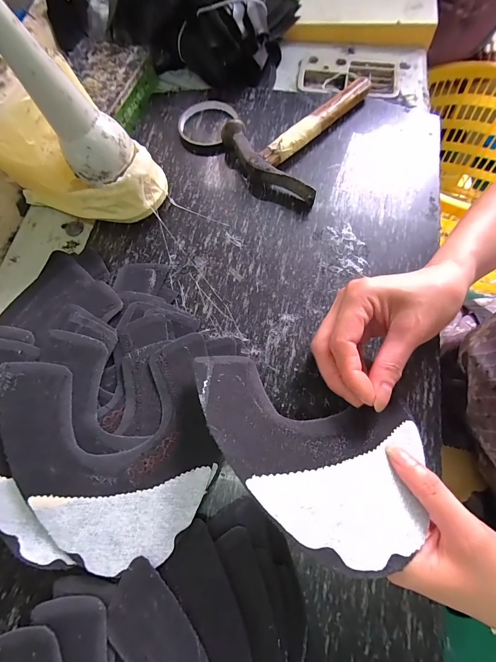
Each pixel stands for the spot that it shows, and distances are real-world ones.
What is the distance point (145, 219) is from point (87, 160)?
80 mm

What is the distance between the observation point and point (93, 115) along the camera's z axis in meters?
0.28

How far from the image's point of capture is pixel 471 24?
2.445ft

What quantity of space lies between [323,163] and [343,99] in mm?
92

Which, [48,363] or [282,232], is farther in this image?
[282,232]

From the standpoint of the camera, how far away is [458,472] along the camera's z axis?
12.87 inches

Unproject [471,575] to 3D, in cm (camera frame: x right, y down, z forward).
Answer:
(12.2, 13.4, 16.3)

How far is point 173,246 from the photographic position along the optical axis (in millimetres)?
344

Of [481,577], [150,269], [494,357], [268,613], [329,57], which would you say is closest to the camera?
[481,577]

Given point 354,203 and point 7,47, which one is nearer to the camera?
point 7,47

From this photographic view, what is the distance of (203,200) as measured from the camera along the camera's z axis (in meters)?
0.37

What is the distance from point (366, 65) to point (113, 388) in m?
0.60

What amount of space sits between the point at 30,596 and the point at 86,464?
11.6cm

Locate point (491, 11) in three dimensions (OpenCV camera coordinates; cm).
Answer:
(58.2, -76.3, 71.5)

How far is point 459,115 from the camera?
34.35 inches

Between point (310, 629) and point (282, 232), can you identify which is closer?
point (310, 629)

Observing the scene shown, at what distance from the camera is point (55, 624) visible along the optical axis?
0.711ft

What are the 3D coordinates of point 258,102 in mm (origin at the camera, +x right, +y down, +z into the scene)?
(14, -323, 423)

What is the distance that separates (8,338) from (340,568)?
30.6 centimetres

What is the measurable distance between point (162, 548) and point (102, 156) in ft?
1.16

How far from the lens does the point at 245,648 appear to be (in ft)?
0.66

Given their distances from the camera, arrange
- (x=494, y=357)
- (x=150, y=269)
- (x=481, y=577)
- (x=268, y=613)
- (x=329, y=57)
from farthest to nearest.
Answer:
(x=329, y=57) → (x=150, y=269) → (x=494, y=357) → (x=268, y=613) → (x=481, y=577)

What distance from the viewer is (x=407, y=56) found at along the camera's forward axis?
470mm
